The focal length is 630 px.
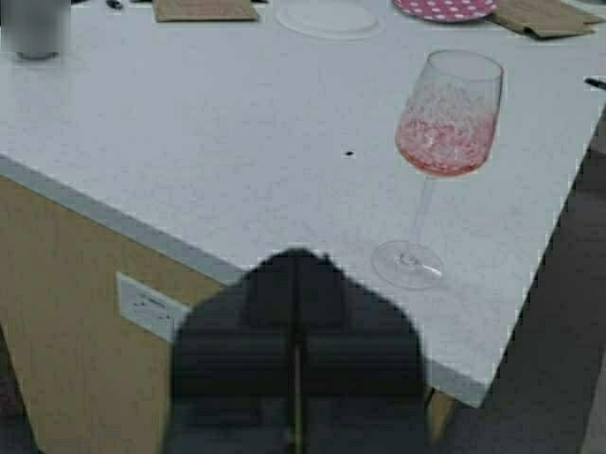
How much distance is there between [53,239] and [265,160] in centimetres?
28.7

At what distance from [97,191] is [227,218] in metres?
0.15

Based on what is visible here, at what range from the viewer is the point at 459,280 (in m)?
0.60

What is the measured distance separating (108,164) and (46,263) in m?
0.20

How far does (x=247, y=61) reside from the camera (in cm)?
97.8

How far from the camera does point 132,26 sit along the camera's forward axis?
106.0cm

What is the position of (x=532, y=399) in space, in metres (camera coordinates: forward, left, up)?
(1.533, -0.553, -0.377)

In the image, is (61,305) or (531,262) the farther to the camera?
(61,305)

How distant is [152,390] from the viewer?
2.821 feet

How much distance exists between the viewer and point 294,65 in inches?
38.64

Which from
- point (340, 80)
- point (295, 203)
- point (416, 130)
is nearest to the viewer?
point (416, 130)

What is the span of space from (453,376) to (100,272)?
1.492 feet

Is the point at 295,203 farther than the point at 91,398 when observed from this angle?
No

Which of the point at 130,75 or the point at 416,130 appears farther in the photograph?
the point at 130,75

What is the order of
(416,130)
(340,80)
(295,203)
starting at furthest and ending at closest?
(340,80) → (295,203) → (416,130)

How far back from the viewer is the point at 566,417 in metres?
1.49

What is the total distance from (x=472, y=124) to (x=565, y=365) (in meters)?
1.32

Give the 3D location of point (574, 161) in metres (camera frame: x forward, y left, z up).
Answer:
(0.810, -0.346, 0.109)

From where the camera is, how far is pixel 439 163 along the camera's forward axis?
19.86 inches

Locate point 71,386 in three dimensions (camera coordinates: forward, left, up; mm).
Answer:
(1002, 373, -225)

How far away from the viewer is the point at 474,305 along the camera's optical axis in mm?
575

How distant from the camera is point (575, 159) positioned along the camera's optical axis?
815 mm

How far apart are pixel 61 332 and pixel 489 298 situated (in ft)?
2.07
